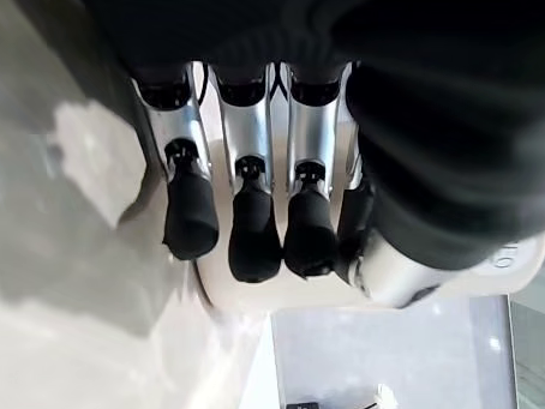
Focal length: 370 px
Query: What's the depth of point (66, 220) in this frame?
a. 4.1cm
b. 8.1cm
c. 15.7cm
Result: b
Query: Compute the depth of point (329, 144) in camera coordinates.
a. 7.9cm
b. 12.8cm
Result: b
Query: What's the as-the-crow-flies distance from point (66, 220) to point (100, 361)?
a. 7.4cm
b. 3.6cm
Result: b
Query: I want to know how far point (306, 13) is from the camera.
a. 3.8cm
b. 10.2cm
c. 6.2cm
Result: c
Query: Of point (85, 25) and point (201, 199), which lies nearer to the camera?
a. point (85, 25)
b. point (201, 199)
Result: a
